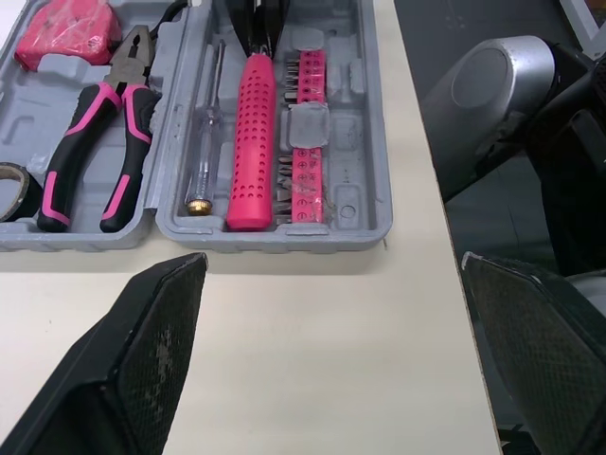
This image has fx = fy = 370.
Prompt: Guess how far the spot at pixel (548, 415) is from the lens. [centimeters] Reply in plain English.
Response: I'd say 6.9 cm.

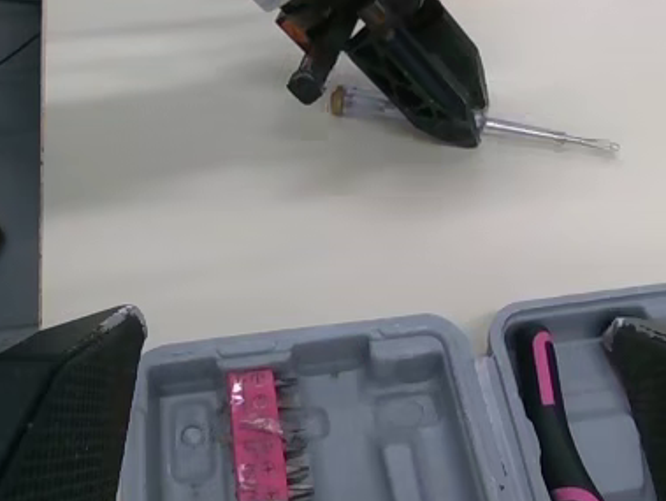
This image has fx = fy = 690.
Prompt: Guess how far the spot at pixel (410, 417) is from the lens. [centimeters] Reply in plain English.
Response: I'd say 23.5 cm.

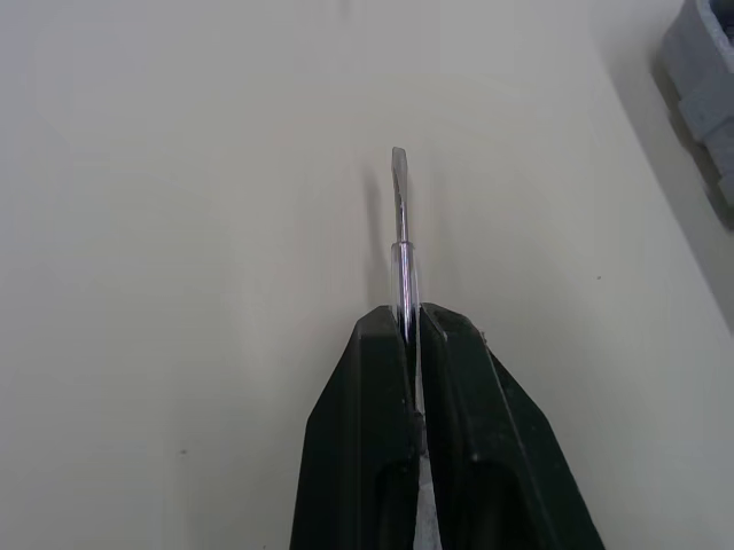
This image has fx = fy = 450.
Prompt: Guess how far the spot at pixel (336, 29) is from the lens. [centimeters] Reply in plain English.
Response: I'd say 13.8 cm.

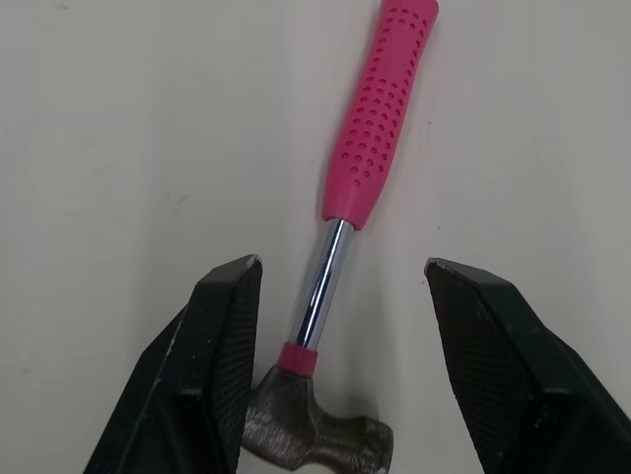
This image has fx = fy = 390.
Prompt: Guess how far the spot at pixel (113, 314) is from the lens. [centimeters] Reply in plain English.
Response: I'd say 12.6 cm.

